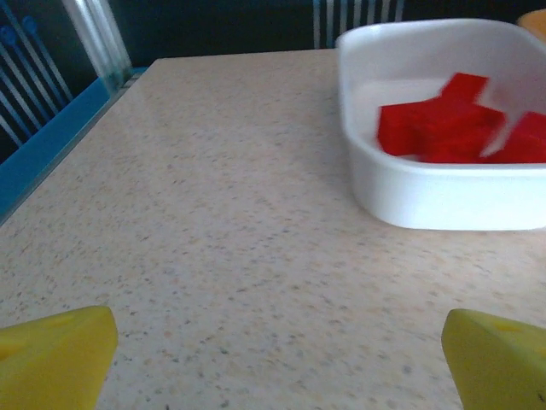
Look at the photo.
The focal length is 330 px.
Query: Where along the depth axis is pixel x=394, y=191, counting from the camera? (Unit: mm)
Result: 196
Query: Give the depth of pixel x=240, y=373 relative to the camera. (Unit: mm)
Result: 171
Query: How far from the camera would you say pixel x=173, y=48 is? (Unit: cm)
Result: 52.2
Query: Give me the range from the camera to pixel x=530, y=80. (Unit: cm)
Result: 27.8
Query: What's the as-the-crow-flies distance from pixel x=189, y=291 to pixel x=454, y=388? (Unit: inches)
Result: 6.0
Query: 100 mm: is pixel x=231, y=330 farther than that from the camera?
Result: yep
